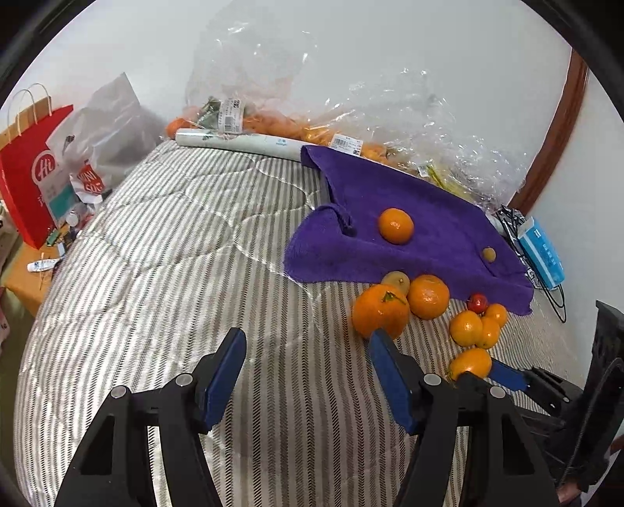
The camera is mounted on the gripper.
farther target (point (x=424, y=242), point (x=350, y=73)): point (x=350, y=73)
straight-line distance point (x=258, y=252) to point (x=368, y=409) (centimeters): 15.3
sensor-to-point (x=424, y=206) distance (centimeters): 35.2
